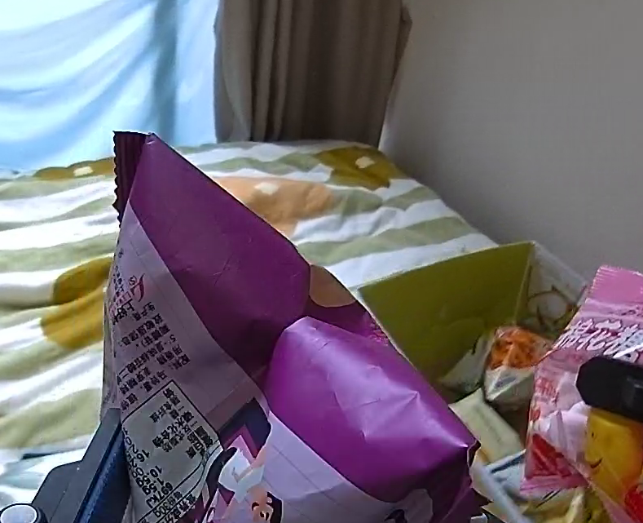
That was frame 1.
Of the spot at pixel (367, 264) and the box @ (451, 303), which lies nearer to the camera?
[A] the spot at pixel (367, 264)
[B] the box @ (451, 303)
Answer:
B
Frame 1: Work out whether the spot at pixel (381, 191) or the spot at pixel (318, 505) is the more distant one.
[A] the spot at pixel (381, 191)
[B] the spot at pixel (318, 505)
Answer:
A
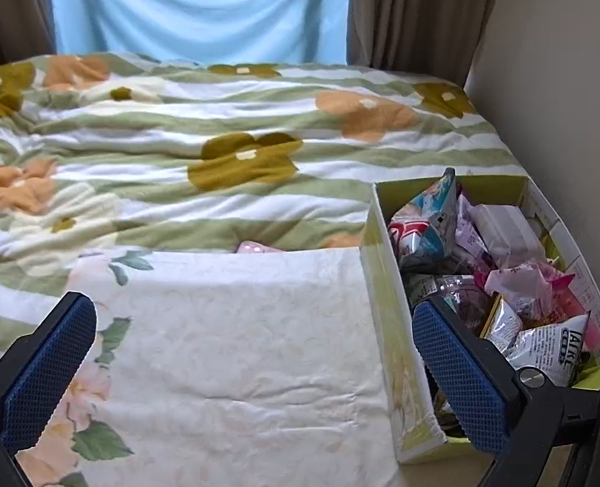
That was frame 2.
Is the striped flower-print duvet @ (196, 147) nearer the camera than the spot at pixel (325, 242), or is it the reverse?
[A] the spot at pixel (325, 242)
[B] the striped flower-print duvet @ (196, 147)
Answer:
A
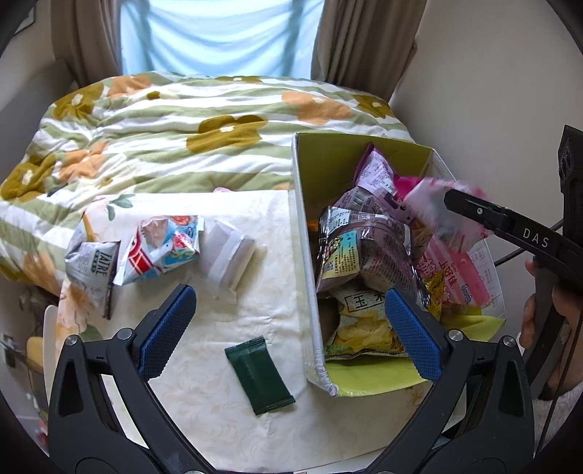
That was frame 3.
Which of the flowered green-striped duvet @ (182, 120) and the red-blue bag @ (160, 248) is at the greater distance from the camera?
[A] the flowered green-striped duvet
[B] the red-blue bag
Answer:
A
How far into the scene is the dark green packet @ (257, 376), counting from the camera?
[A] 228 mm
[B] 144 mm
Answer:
A
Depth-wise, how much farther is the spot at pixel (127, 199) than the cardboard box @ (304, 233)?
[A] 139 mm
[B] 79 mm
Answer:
A
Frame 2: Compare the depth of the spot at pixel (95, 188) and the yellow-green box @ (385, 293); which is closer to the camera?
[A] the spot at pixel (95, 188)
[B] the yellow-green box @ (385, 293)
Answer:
B
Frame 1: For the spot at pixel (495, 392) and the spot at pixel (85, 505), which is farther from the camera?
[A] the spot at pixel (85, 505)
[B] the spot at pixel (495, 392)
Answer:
B
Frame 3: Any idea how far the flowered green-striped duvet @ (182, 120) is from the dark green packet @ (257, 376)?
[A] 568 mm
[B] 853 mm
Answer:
B
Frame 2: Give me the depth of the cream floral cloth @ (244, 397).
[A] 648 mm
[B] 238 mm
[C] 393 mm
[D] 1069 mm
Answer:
C
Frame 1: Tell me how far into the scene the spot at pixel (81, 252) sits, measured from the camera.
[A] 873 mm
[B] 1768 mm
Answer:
A
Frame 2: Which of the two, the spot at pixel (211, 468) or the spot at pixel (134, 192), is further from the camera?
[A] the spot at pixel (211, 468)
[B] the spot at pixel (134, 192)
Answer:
B
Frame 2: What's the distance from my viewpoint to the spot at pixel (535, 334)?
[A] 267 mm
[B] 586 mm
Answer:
A
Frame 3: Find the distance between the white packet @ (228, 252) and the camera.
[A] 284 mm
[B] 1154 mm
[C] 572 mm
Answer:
A
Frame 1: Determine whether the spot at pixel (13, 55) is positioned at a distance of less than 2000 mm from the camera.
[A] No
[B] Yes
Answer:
B
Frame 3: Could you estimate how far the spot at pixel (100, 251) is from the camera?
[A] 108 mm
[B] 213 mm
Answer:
B
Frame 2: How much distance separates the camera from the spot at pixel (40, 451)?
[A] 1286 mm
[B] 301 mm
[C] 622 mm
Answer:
B
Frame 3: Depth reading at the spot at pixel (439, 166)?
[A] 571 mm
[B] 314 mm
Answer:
B
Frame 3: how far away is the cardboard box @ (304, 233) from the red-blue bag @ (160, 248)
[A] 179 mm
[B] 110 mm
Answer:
A
